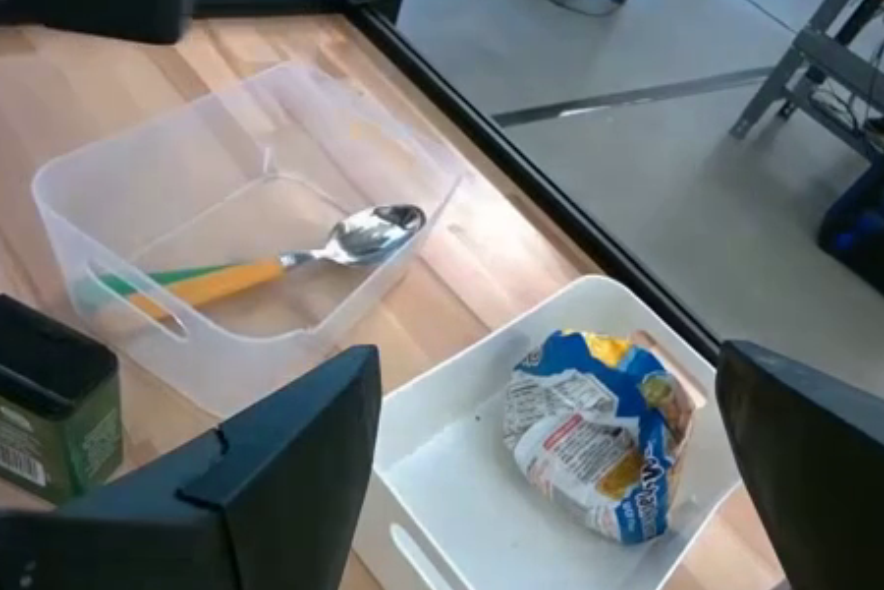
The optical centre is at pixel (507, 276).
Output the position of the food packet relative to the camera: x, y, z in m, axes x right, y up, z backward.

(0.046, -0.066, -0.307)

